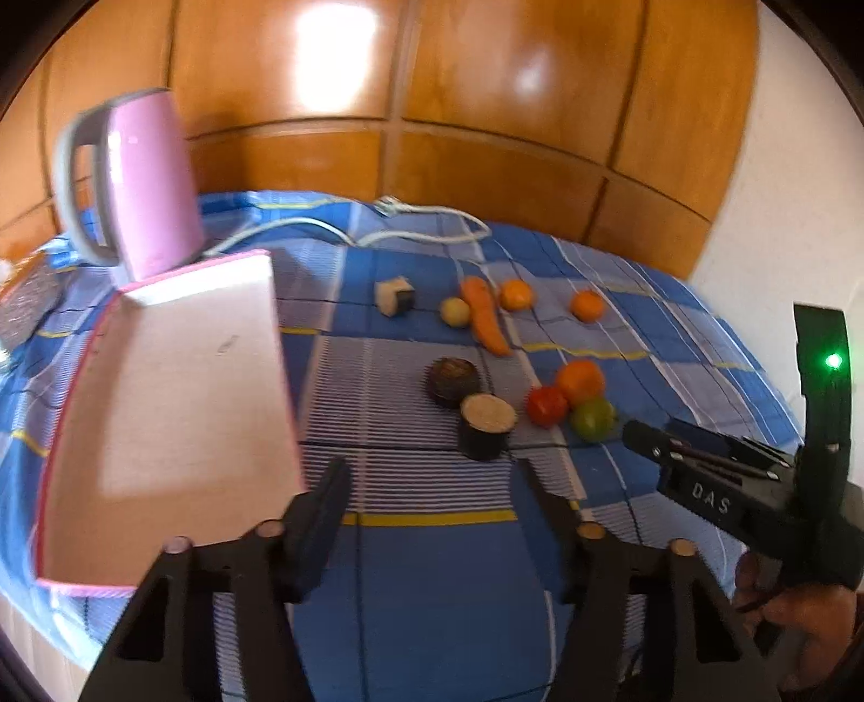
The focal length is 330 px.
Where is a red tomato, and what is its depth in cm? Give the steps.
Location: (547, 405)
Edges: (547, 386), (547, 427)
Size in pixels = 427 − 386 = 41 px
Actual size ≈ 2.9 cm
Distance = focal length × actual size ÷ size in pixels = 330 × 2.9 ÷ 41 = 23.3 cm
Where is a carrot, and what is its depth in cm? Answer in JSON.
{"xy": [475, 291], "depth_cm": 31.0}
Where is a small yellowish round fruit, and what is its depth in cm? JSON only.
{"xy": [454, 310], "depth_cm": 29.2}
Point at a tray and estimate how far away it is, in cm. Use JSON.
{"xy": [175, 437], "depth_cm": 16.7}
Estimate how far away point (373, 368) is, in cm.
24.5
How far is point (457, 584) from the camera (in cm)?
14.3
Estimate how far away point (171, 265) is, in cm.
28.4
